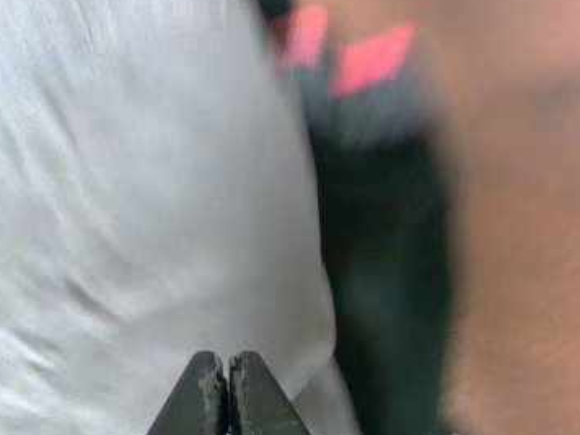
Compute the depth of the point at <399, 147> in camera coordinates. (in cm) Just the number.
28.3
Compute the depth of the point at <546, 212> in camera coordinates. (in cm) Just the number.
27.9
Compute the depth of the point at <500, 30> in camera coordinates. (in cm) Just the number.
31.1
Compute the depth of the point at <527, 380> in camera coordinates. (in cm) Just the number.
26.0
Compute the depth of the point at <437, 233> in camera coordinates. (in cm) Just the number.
27.7
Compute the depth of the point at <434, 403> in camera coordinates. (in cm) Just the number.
25.3
